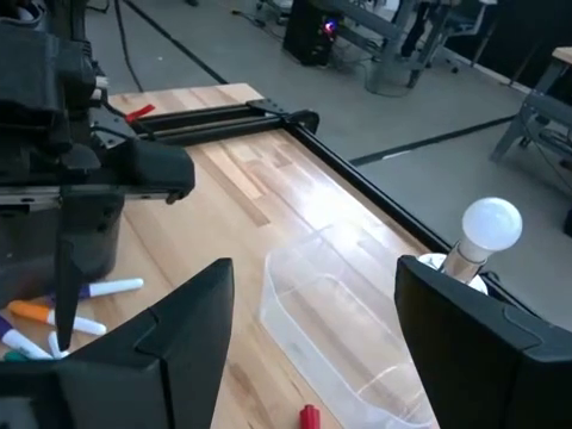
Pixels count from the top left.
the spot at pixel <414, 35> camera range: 345.3 cm.
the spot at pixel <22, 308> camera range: 34.8 cm.
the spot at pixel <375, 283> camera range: 49.3 cm.
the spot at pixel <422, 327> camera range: 9.0 cm.
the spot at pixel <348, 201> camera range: 61.0 cm.
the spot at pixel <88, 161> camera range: 20.9 cm.
